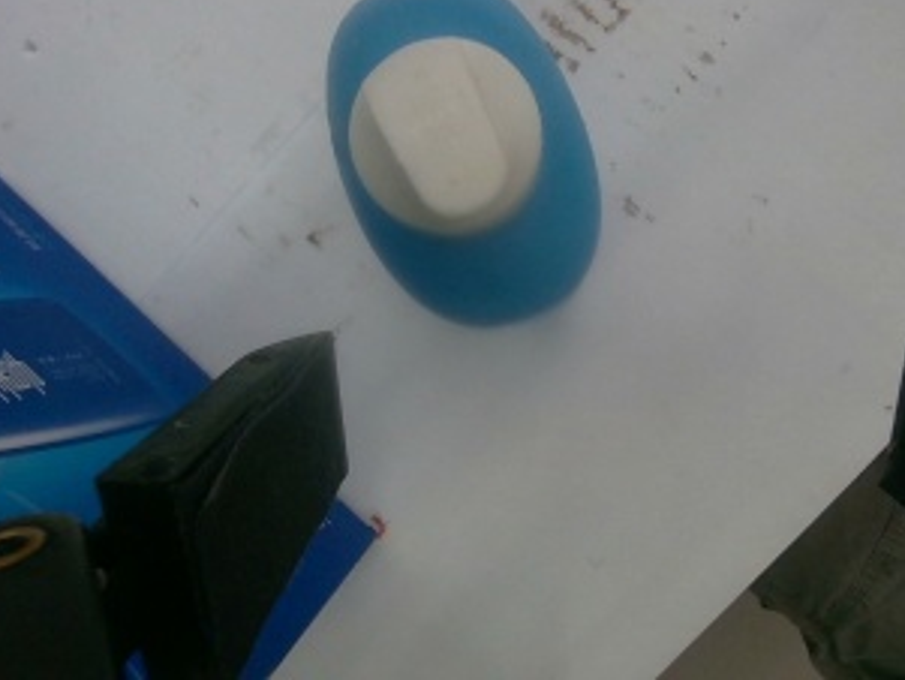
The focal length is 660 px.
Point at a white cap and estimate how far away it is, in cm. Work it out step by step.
Pixel: (446, 121)
Endpoints: (444, 40), (444, 233)
Span in the image = 233 - 40 = 193 px
True span ≈ 3.1 cm
Depth = focal length * true span / span in the image = 660 * 3.1 / 193 = 10.6 cm
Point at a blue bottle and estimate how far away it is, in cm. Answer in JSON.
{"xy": [464, 160], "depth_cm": 10.0}
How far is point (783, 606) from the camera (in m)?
0.44
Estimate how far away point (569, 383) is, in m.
0.30
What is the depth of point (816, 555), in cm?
41.1
